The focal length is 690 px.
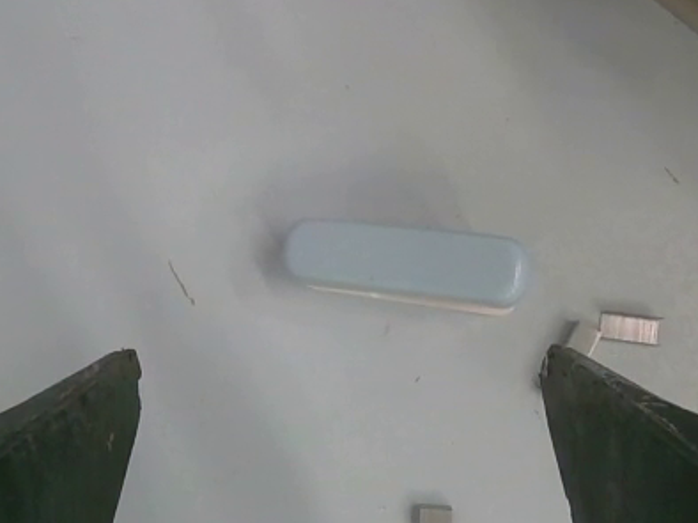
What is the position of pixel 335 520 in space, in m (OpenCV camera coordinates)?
(-0.006, 0.121, 0.320)

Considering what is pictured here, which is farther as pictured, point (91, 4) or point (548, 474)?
point (91, 4)

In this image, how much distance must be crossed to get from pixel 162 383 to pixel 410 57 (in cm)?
20.3

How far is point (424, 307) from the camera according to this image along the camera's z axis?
0.330m

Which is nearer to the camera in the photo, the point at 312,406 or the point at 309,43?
the point at 312,406

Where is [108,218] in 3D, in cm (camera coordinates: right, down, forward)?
(-12.3, -2.2, 35.3)

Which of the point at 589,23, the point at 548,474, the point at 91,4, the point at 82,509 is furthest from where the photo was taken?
the point at 91,4

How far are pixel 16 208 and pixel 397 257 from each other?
207mm

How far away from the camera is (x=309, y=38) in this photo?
35.6 centimetres

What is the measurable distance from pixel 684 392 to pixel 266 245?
0.678 ft

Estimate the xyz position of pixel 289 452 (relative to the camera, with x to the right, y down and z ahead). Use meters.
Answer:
(-0.028, 0.091, 0.327)

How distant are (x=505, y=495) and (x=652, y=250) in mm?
132

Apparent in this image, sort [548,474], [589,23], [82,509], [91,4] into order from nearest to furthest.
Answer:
[82,509] < [548,474] < [589,23] < [91,4]

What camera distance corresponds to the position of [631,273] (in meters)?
0.322

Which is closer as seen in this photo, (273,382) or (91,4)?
(273,382)

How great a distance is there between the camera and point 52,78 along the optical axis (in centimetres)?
36.8

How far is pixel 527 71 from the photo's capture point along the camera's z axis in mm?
341

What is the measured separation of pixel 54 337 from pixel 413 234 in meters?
0.191

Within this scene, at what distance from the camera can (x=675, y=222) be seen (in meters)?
0.323

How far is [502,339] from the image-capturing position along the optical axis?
324 mm

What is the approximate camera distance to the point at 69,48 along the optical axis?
369 mm

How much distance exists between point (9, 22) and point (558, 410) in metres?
0.363

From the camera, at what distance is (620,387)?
11.8 cm
